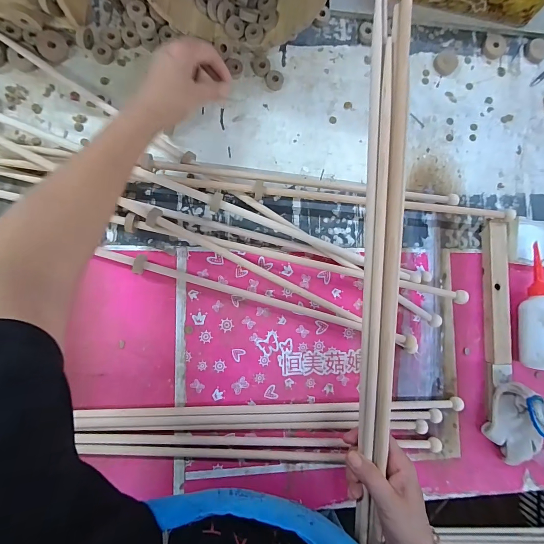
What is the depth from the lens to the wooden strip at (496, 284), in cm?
47.9
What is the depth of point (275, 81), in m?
0.460
